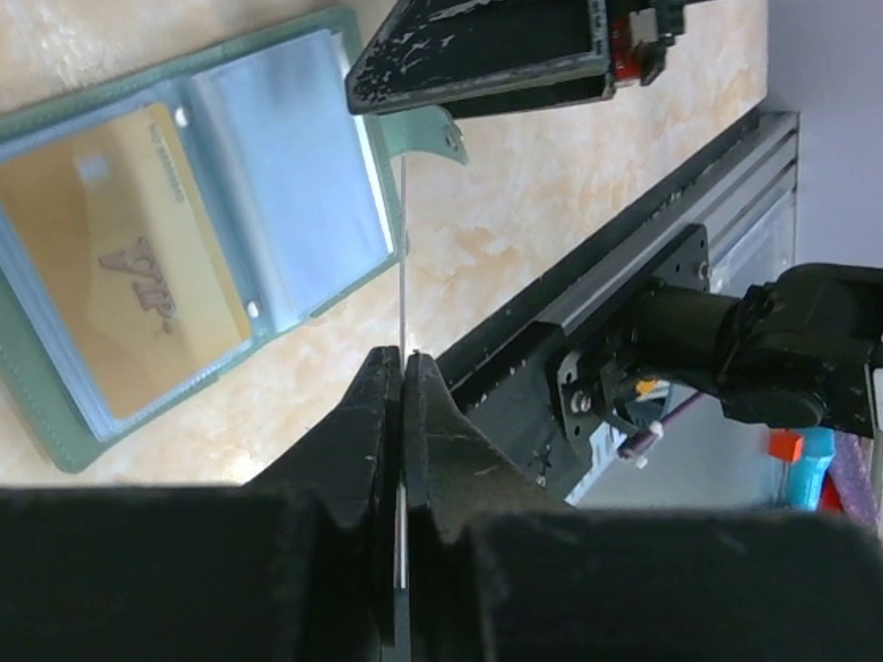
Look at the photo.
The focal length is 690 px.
open gripper how much for the gold credit card at pixel x=97, y=195? Tell me briefly.
About 5.4 cm across.
Please estimate the real-world length of the gold credit card at pixel x=97, y=195, taking its longest visible dimension. Tell me briefly.
I'd say 8.8 cm.
camera to the gold credit card at pixel x=97, y=195 distance pls
Tell me briefly.
20.5 cm.
